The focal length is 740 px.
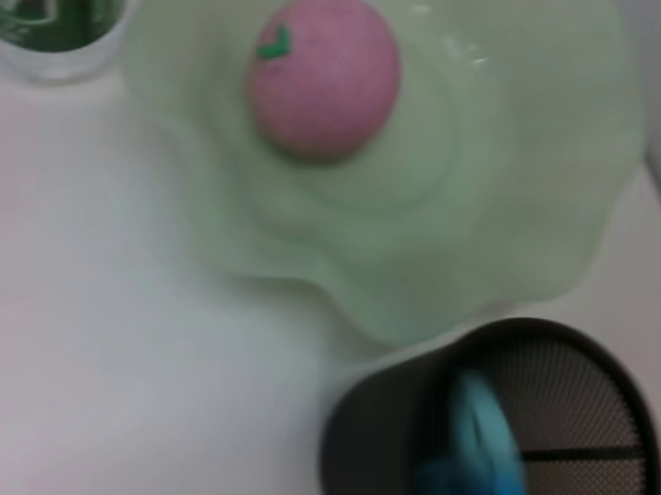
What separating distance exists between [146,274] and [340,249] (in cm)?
8.2

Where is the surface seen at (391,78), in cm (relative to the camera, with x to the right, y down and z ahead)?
(2.4, -6.8, 29.7)

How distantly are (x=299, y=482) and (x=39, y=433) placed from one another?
0.10m

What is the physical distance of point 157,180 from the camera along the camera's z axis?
313 mm

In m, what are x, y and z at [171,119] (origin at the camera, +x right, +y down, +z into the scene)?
(-0.056, -0.046, 0.265)

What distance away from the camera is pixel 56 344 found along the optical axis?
28.5 centimetres

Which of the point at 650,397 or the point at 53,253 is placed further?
the point at 650,397

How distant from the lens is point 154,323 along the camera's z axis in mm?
296

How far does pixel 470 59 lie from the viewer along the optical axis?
0.36 meters

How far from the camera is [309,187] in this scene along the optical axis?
325mm

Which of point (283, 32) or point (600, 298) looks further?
point (600, 298)

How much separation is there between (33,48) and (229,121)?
0.08 m

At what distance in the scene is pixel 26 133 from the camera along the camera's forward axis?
305 mm

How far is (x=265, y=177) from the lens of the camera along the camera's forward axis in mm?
319

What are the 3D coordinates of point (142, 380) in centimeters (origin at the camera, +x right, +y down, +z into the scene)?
(-7.2, 5.1, 28.9)

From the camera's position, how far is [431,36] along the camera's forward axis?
36.1cm

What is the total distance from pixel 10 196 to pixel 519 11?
9.37 inches

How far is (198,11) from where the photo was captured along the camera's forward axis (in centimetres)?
30.0

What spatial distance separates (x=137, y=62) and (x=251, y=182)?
71mm

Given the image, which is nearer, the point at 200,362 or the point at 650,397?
the point at 200,362

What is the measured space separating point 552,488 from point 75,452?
17.1 cm
